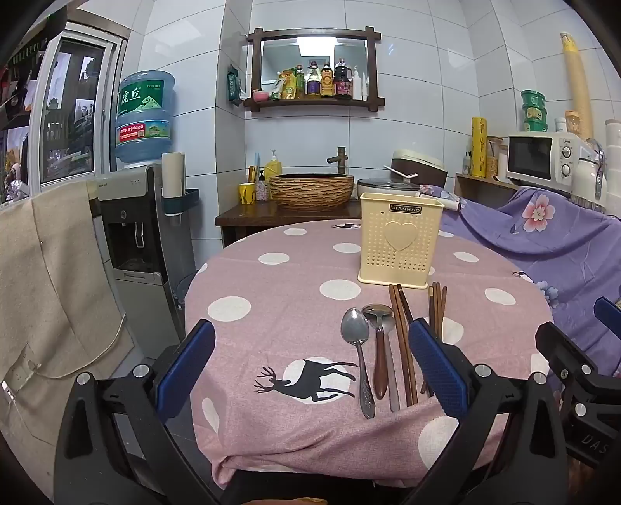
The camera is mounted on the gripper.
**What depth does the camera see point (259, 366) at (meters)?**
The depth is 0.244 metres.

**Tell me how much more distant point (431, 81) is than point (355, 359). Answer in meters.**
Close to 0.783 metres.

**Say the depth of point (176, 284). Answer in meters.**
Its depth is about 0.902 metres.

